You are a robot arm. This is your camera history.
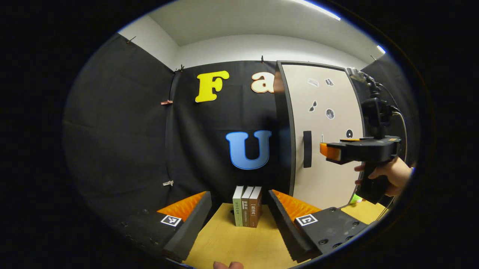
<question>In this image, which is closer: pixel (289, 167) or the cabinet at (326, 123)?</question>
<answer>The cabinet at (326, 123).</answer>
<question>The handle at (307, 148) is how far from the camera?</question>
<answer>368 millimetres.</answer>
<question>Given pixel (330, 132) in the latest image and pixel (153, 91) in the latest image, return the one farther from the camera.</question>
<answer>Pixel (153, 91) in the latest image.</answer>
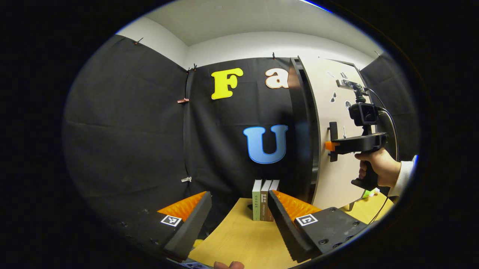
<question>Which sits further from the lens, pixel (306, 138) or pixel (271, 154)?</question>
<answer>Pixel (271, 154).</answer>
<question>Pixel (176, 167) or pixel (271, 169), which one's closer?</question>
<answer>Pixel (176, 167).</answer>
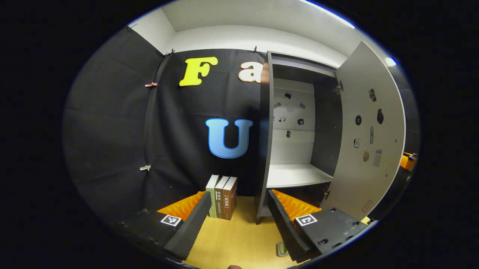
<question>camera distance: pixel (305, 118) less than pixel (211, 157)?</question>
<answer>Yes.</answer>
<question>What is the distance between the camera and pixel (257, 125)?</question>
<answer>864 millimetres.</answer>
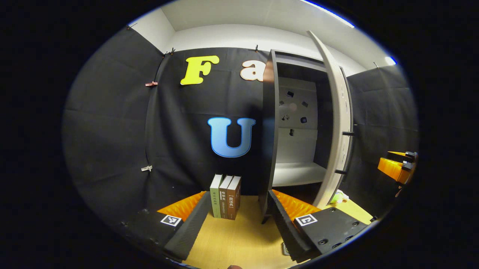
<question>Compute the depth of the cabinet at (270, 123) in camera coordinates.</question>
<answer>466 millimetres.</answer>
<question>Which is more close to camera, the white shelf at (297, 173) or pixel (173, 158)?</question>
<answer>The white shelf at (297, 173).</answer>
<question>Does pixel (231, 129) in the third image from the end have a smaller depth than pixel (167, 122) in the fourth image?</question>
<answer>No.</answer>
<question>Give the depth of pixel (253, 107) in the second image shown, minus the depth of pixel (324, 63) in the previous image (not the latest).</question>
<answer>516 millimetres.</answer>
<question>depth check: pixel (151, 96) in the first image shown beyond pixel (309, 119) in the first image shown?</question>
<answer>Yes.</answer>
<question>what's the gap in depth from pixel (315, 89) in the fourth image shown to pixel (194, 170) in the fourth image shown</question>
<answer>172 millimetres.</answer>
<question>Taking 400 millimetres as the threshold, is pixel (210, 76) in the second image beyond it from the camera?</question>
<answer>Yes.</answer>
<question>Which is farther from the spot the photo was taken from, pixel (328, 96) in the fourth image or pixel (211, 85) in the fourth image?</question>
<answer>Pixel (211, 85) in the fourth image.</answer>
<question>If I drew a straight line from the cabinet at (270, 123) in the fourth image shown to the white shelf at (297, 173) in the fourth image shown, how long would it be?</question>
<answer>328 millimetres.</answer>
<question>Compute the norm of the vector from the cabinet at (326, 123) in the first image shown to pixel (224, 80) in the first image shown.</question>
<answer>846 millimetres.</answer>
